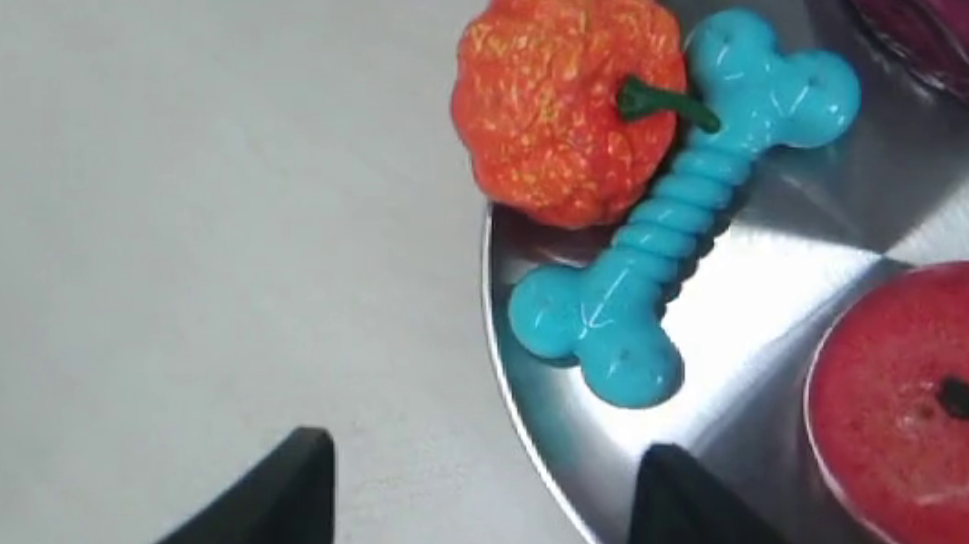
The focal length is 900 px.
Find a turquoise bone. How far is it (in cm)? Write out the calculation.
Position in the image: (678, 213)
Edges: (578, 364), (783, 53)
Size in pixels = sqrt((783 - 578)^2 + (364 - 53)^2) = 372 px
Physical size ≈ 11.4 cm
Depth = focal length * physical size / size in pixels = 900 * 11.4 / 372 = 27.6 cm
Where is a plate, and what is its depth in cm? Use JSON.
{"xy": [796, 266], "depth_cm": 28.6}
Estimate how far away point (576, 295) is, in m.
0.28
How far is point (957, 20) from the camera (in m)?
0.26
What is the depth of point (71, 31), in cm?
39.2
